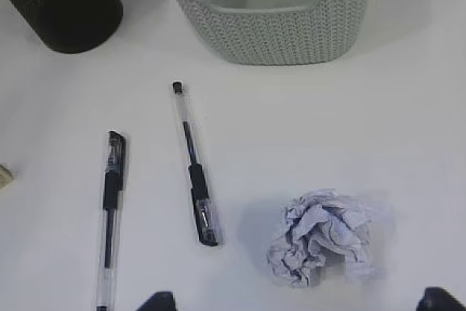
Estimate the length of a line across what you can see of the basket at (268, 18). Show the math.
True span ≈ 13.3 cm
Edges: (182, 10), (364, 10)
Span in the image = 364 − 182 = 182 px
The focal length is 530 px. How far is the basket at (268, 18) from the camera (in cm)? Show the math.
Depth = focal length × true span ÷ span in the image = 530 × 13.3 ÷ 182 = 38.7 cm
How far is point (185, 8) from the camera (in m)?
0.382
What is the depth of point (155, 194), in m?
0.405
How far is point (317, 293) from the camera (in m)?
0.356
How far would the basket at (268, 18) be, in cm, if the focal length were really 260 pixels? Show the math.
Depth = focal length × true span ÷ span in the image = 260 × 13.3 ÷ 182 = 19.0 cm
